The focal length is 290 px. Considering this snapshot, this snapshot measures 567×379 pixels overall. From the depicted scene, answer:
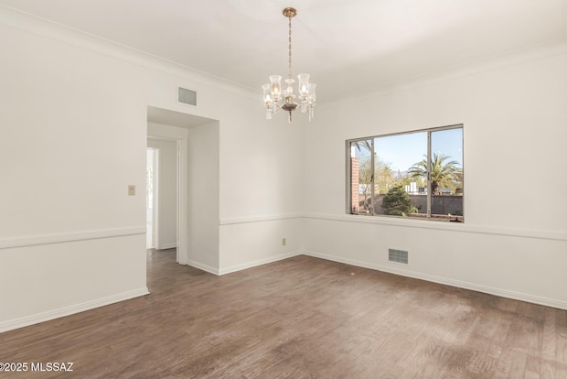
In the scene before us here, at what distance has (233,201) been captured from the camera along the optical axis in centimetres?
477

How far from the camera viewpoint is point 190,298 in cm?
360

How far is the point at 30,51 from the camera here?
2.95 meters

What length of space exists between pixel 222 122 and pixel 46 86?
2182 millimetres

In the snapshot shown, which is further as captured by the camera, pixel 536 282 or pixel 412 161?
pixel 412 161

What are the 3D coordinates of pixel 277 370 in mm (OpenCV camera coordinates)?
(-45, 1379, 2190)

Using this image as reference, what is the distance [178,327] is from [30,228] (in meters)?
1.81

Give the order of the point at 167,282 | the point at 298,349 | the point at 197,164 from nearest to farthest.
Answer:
the point at 298,349
the point at 167,282
the point at 197,164

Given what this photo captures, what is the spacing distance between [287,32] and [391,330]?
3235 millimetres

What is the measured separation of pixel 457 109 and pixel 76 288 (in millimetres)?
5281

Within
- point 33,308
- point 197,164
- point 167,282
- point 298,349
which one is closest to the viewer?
point 298,349

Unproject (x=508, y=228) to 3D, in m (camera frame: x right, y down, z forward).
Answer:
(2.84, 0.49, 3.59)

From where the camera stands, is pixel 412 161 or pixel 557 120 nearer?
pixel 557 120

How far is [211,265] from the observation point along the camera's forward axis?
15.5ft

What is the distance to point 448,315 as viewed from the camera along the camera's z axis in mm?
3100

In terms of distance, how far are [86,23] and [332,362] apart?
3.99 metres

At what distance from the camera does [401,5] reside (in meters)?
2.64

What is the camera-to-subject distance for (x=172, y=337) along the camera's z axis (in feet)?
8.76

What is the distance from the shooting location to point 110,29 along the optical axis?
309 cm

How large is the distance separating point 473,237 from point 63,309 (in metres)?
5.02

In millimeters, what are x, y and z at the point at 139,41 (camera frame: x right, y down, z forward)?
(-1665, -1708, 3334)

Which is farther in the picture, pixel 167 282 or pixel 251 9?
pixel 167 282

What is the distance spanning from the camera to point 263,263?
520cm
